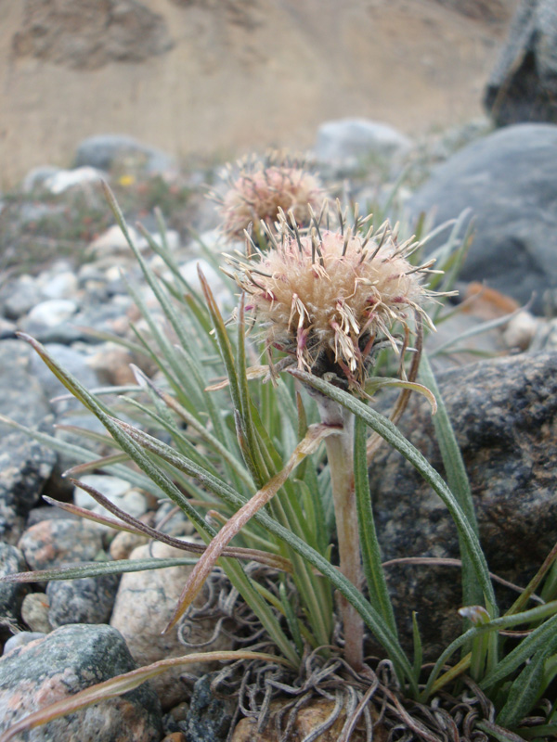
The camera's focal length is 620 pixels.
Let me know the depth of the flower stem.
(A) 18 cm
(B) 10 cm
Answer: (B)
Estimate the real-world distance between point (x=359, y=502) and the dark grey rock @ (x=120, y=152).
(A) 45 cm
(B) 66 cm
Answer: (B)
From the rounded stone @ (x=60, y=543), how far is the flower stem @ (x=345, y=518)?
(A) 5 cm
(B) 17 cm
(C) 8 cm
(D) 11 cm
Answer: (C)
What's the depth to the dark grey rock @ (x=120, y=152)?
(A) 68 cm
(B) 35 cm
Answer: (A)
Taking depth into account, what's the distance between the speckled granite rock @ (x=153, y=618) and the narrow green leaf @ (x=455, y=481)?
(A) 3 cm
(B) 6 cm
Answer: (B)
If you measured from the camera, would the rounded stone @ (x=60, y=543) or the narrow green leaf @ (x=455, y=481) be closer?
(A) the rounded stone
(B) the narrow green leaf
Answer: (B)
